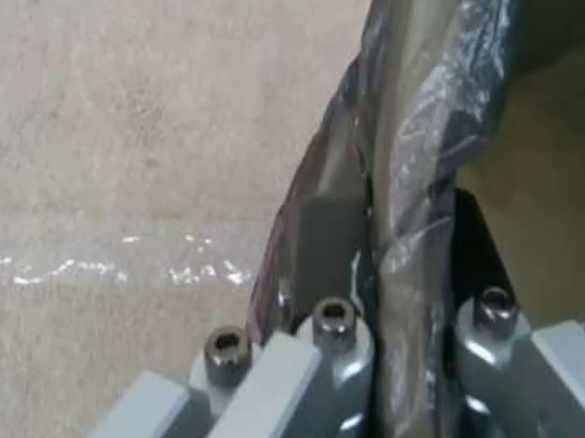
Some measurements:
direct distance the surface at (x=29, y=16)–the surface at (x=95, y=178): 14.7 cm.
estimated depth of the surface at (x=95, y=178): 42.9 cm.
depth to the surface at (x=182, y=311): 40.4 cm.
estimated depth of the surface at (x=146, y=137): 45.7 cm.
the surface at (x=220, y=31) camera range: 52.9 cm.
